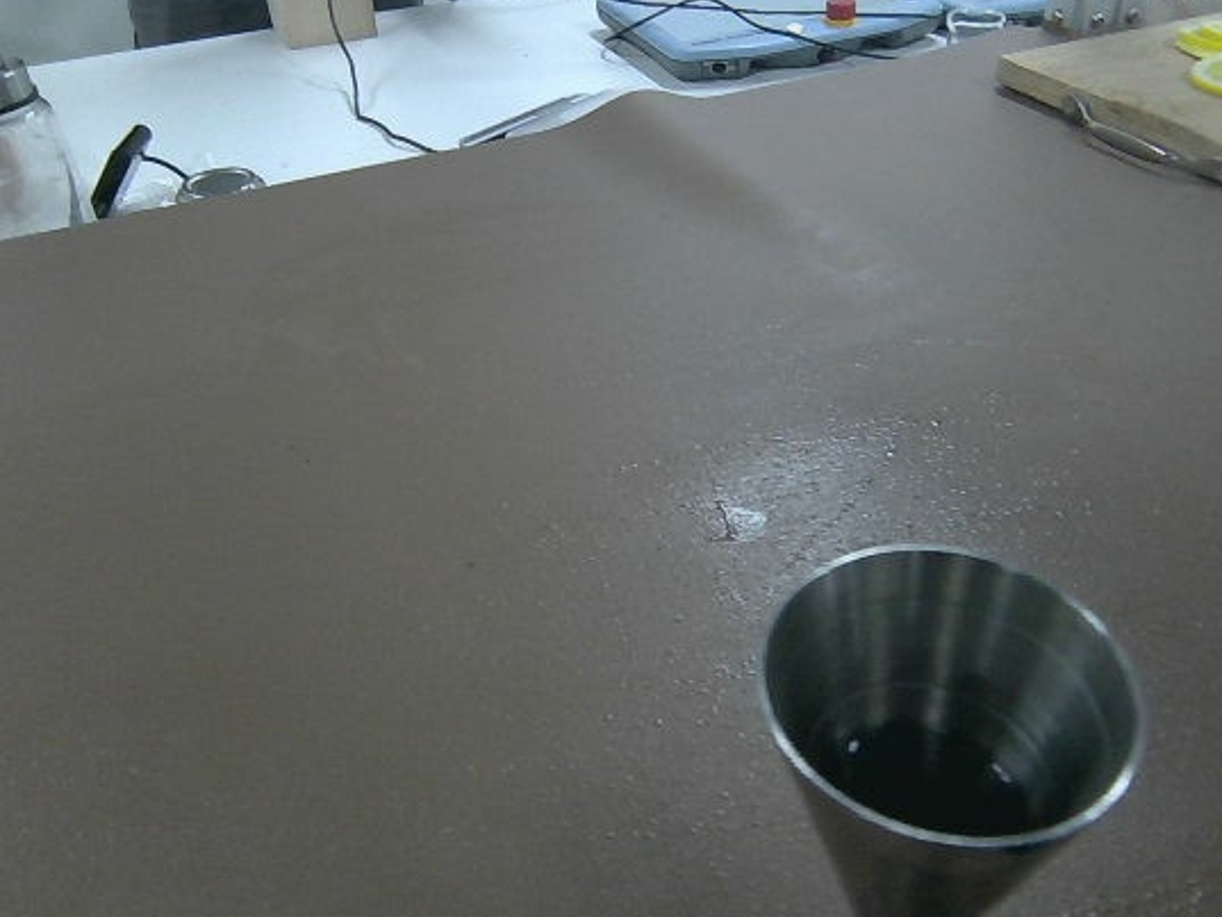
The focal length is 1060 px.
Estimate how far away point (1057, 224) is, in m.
0.494
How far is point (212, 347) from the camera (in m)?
0.423
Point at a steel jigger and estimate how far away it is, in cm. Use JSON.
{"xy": [952, 715], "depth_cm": 15.7}
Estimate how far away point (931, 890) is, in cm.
13.3
